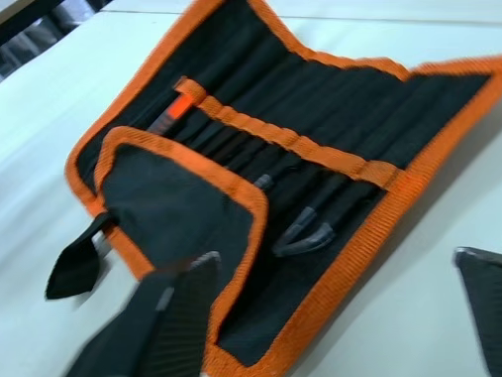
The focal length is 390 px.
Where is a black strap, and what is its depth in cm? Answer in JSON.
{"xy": [77, 267], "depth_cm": 19.4}
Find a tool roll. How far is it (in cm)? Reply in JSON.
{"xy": [255, 148], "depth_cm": 19.6}
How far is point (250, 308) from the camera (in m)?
0.141
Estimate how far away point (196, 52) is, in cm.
23.4
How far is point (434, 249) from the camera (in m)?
0.129
